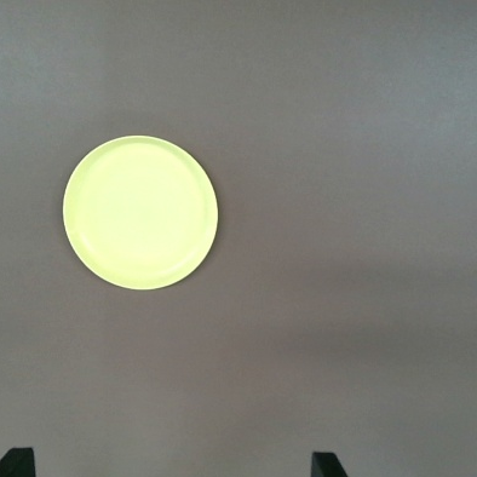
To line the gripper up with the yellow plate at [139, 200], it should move 0.07 m left and 0.12 m up.
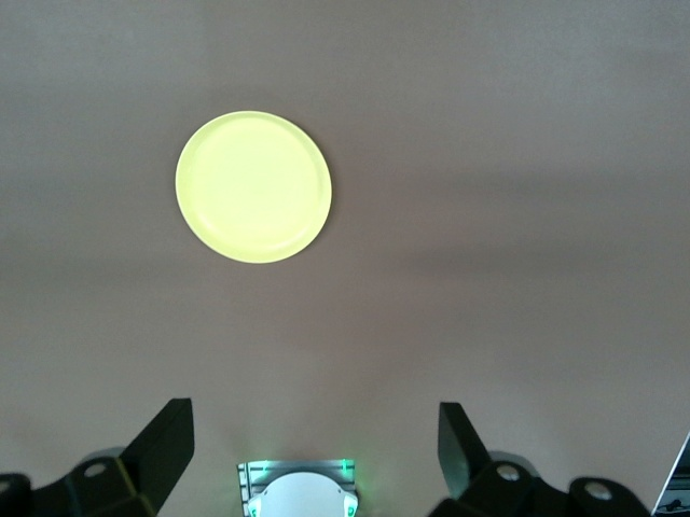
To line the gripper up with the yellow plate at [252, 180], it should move 0.10 m left and 0.12 m up.
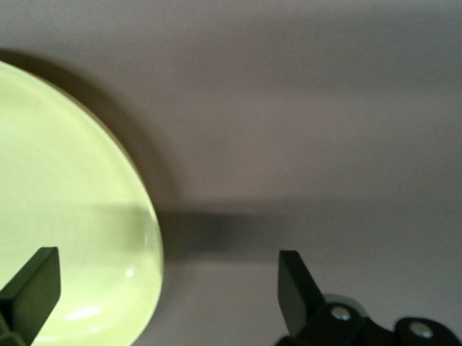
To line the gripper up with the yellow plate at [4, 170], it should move 0.08 m left and 0.04 m up.
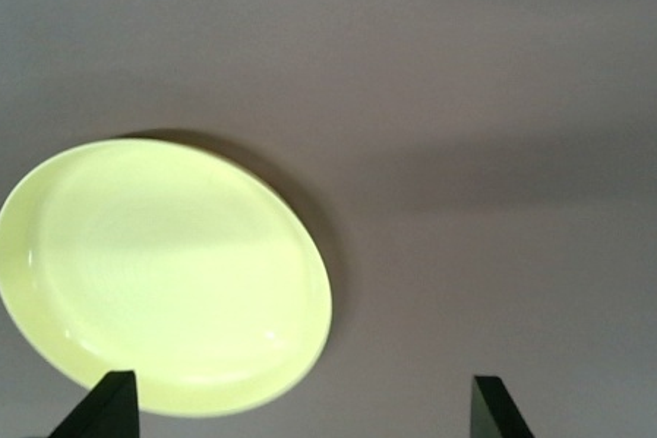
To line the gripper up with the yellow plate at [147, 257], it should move 0.10 m left and 0.00 m up.
